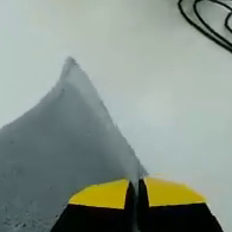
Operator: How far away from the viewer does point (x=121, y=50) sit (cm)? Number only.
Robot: 25.4
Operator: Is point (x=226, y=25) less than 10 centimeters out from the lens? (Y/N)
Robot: N
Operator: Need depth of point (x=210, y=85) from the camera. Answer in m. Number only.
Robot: 0.241
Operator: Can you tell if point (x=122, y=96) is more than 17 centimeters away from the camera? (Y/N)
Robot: Y
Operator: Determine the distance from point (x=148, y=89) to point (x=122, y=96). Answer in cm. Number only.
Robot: 2.7
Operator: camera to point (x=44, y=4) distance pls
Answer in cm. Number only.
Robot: 28.7
